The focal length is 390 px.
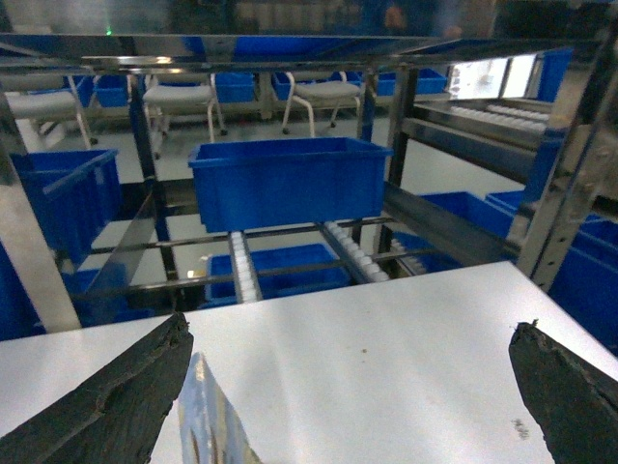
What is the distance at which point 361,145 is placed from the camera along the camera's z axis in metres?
1.078

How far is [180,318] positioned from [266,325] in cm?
38.8

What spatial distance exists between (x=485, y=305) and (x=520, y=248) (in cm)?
14.9

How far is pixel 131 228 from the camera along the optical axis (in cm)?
83.4

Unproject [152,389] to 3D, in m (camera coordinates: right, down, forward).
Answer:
(-0.035, 0.032, 0.082)

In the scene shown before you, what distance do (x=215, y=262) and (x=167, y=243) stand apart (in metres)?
0.340

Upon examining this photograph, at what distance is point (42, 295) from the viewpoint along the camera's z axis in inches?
16.68

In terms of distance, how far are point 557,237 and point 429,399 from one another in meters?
0.411

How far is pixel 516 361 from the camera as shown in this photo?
0.100 meters

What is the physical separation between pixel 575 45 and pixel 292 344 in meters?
0.489

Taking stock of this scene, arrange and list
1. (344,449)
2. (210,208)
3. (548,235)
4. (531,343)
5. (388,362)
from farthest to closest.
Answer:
(210,208) > (548,235) > (388,362) > (344,449) > (531,343)

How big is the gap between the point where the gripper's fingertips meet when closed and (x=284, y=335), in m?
0.372

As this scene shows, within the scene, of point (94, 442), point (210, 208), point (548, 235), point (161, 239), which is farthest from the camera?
point (161, 239)

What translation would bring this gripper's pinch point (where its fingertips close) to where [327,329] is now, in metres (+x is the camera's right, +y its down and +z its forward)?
(0.003, 0.086, 0.368)

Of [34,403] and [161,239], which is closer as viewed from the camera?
[34,403]

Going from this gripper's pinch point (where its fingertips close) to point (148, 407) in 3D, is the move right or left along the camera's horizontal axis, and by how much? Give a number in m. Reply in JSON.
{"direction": "left", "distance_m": 0.045}

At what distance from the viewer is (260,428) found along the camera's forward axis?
14.22 inches

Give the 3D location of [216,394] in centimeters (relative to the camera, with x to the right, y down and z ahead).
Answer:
(-6.1, 9.4, 23.2)

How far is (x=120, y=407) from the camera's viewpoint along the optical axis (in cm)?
7.1

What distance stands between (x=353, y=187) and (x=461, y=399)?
2.100 ft

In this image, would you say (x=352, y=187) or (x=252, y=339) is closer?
(x=252, y=339)

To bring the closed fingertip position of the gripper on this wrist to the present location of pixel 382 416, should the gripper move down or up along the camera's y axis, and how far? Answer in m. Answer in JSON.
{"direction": "down", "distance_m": 0.149}

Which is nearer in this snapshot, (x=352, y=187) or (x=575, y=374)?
(x=575, y=374)

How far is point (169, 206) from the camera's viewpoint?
1153 mm

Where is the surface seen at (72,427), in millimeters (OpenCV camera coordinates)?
(-40, 31, 62)

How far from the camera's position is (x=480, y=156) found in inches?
33.02

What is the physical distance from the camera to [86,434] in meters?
0.063
